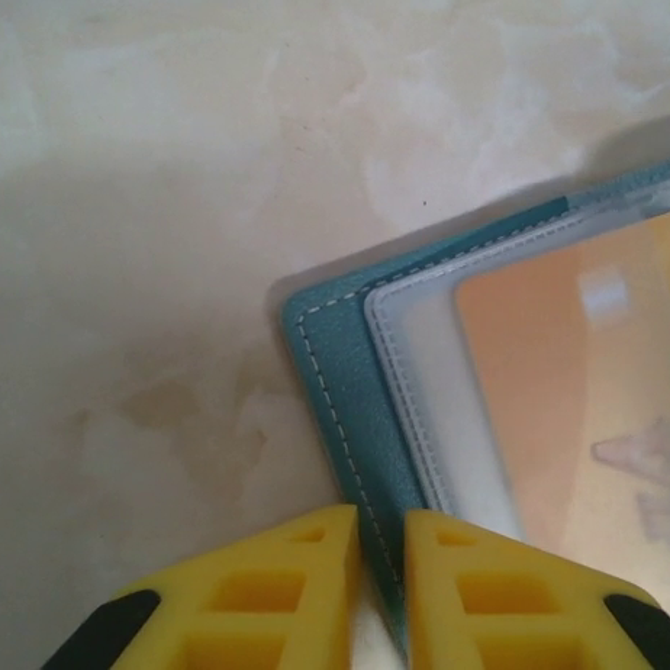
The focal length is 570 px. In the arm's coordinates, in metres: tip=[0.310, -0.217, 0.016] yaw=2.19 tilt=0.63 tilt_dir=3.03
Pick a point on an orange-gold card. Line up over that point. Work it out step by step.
Orange-gold card: at (617, 344)
Going straight down, the gripper lands at: (382, 535)
Error right in the image ≈ 0.043 m
Error up in the image ≈ 0.031 m
Image right, in the arm's axes = (cos(yaw), sin(yaw)) = (cos(2.19), sin(2.19)) = (-0.580, 0.814)
Image up, in the arm's axes = (-sin(yaw), cos(yaw)) = (-0.814, -0.580)
Move = error right · image right + error up · image up = 0.043 · (-0.580, 0.814) + 0.031 · (-0.814, -0.580) = (-0.050, 0.017) m
New position = tip + move = (0.310, -0.217) + (-0.050, 0.017) = (0.260, -0.200) m
Length of the move = √((-0.050)² + 0.017²) = 0.053 m
Lined up before the move (within 0.02 m)? 0.053 ≥ 0.02, so no
